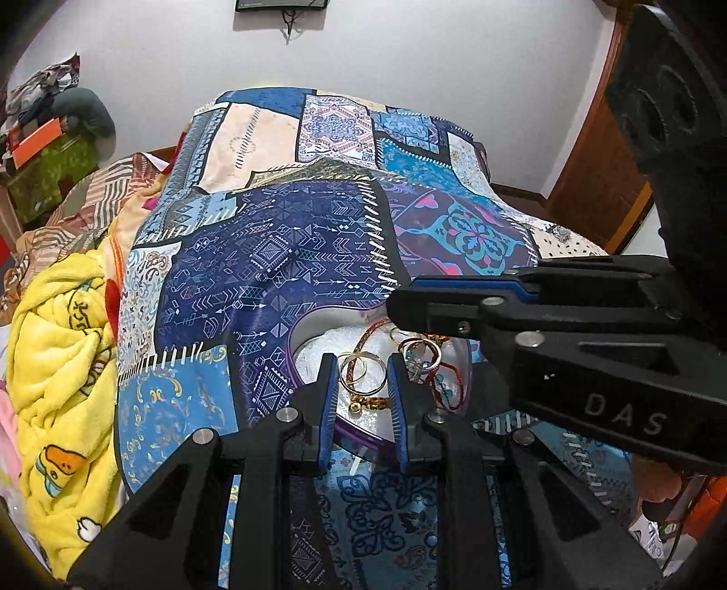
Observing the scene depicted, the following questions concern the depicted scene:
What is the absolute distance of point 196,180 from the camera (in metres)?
0.355

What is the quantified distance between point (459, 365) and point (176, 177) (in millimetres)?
482

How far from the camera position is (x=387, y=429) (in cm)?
11.7

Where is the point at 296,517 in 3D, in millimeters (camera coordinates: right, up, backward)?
(-37, -123, -112)

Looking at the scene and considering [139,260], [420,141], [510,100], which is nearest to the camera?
[139,260]

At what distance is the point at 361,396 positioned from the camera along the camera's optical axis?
0.129 metres

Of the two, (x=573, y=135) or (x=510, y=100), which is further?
(x=573, y=135)

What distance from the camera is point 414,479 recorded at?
0.120m

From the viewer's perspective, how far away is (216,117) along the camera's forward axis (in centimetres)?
41.9

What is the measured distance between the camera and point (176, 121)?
0.953m

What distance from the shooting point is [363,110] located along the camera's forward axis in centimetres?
61.1

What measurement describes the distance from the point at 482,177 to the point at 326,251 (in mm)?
662

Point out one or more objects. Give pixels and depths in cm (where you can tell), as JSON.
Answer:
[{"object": "patchwork bedspread", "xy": [282, 254], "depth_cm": 20.1}, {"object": "yellow fleece blanket", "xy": [59, 363]}]

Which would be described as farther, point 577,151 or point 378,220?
point 577,151

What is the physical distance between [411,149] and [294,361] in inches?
24.54

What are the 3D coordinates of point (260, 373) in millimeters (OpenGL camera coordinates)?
(-64, -50, -159)

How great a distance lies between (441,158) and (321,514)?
739 millimetres

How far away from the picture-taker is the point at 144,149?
980 millimetres
